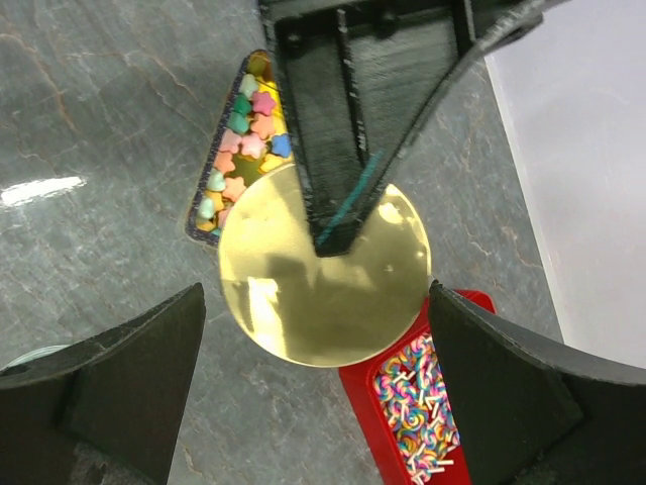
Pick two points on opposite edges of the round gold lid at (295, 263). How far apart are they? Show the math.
True size: about 8.0 cm
Edges: (219, 248), (426, 291)
Apparent size = sqrt((426 - 219)^2 + (291 - 248)^2) = 211 px
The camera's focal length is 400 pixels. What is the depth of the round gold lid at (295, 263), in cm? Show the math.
Depth = focal length * true size / apparent size = 400 * 8.0 / 211 = 15.2 cm
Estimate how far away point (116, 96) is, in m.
0.329
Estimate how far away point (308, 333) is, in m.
0.152
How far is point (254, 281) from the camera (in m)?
0.150
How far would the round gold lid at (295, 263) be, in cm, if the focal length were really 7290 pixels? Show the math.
Depth = focal length * true size / apparent size = 7290 * 8.0 / 211 = 276.4 cm
